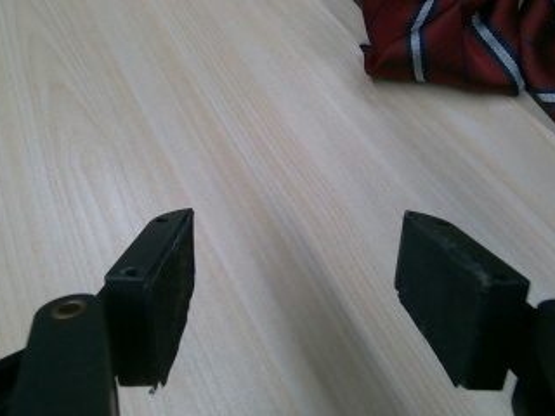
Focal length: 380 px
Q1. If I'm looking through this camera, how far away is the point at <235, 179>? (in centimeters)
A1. 17.2 centimeters

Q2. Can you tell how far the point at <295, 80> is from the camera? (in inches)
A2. 7.3 inches

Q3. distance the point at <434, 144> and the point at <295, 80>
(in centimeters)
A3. 7.2 centimeters

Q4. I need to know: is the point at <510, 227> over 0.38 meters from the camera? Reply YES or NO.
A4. NO

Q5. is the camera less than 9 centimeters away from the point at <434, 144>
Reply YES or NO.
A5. NO

